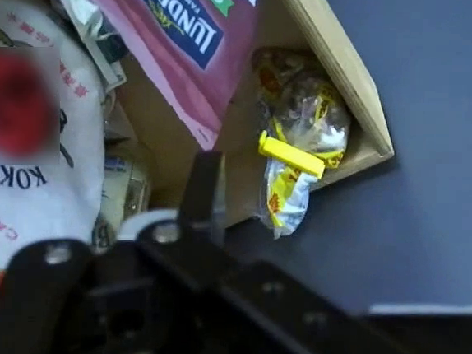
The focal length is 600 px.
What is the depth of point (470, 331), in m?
0.09
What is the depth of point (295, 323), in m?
0.09
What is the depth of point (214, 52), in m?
0.37
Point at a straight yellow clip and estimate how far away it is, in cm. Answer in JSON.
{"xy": [274, 148], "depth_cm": 49.1}
